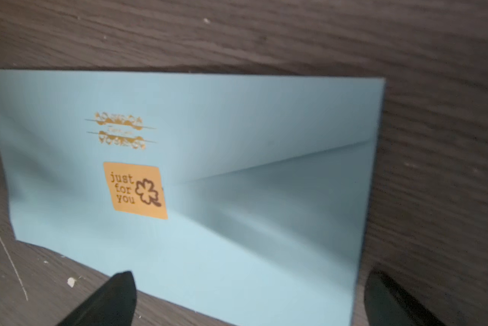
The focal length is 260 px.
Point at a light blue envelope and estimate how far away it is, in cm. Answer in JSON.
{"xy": [259, 147], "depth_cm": 9.8}
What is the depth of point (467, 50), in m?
0.069
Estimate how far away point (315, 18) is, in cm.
8.0
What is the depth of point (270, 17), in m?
0.085
